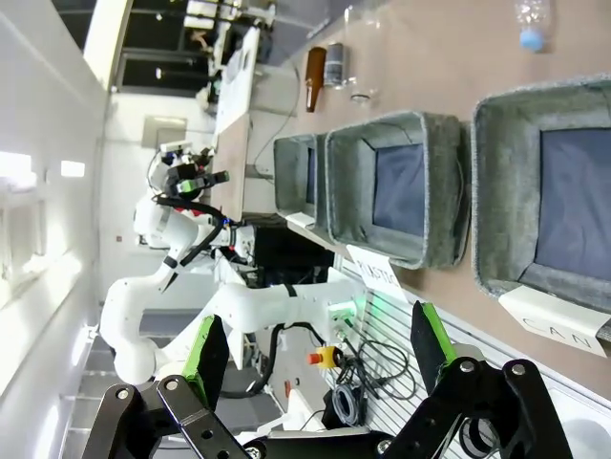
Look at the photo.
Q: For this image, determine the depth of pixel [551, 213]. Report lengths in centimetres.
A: About 34.2 cm
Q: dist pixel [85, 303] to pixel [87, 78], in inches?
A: About 114.6 in
